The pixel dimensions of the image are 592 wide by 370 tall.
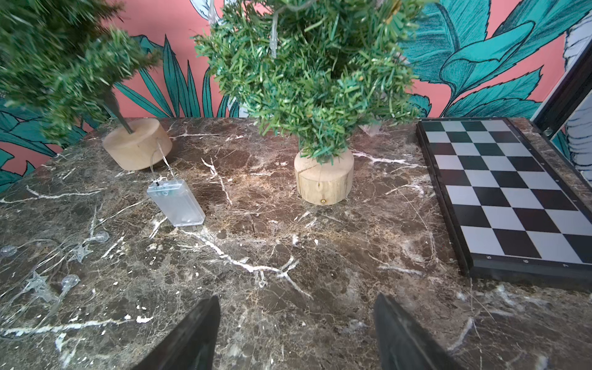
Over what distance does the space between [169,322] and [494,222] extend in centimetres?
40.2

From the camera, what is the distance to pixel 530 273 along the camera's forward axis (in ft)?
0.683

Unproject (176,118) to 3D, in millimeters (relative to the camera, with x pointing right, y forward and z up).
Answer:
(-346, 613, 197)

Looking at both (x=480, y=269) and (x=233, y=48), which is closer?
(x=233, y=48)

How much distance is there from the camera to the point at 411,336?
2.68 inches

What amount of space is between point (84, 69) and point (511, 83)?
730 millimetres

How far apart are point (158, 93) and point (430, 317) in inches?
30.61

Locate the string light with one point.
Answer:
[78, 252]

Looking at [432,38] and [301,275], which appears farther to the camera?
[432,38]

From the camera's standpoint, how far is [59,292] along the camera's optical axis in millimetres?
290

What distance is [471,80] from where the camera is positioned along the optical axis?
0.420 meters

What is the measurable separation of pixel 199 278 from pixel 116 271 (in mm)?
135

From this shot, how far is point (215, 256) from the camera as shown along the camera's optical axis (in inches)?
11.63

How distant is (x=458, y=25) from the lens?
372 millimetres

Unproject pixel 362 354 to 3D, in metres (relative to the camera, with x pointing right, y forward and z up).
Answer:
(0.068, 0.203, -0.151)

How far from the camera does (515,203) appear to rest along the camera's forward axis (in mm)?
256

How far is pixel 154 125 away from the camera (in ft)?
1.406

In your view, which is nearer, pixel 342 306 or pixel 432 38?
pixel 342 306
